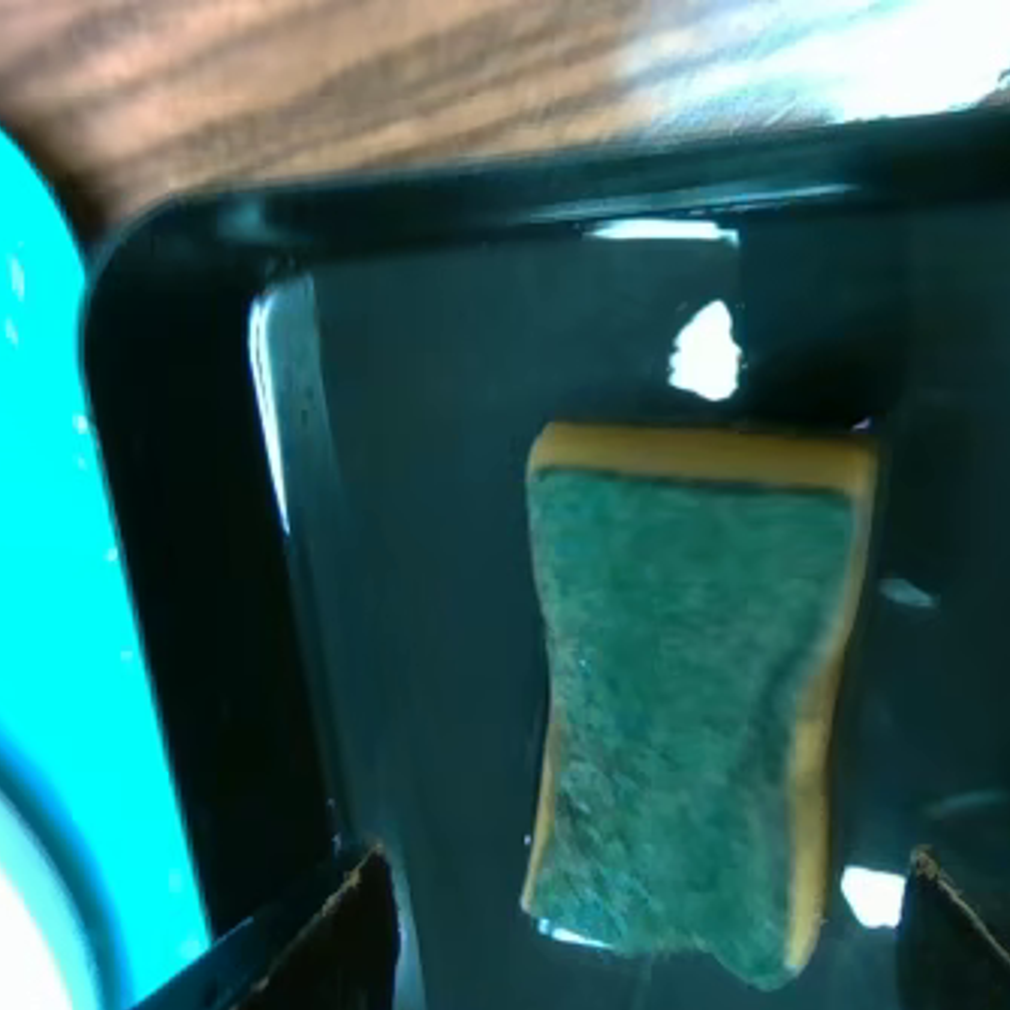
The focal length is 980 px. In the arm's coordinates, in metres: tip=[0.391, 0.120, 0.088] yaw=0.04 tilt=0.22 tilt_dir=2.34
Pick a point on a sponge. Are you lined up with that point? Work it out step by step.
Sponge: at (700, 526)
Spot straight below the gripper: (703, 650)
Gap right in the image ~ 0.000 m
Gap up in the image ~ 0.020 m
Image right, in the arm's axes = (cos(yaw), sin(yaw)) = (cos(0.04), sin(0.04)) = (0.999, 0.040)
Image up, in the arm's axes = (-sin(yaw), cos(yaw)) = (-0.040, 0.999)
Move = gap right * image right + gap up * image up = 0.000 * (0.999, 0.040) + 0.020 * (-0.040, 0.999) = (-0.001, 0.020) m
Goal = tip + move = (0.391, 0.120) + (-0.001, 0.020) = (0.390, 0.140) m
Length of the move = sqrt((-0.001)**2 + 0.020**2) = 0.02002 m
Lined up (within 0.02 m)? 0.02002 >= 0.02, so no
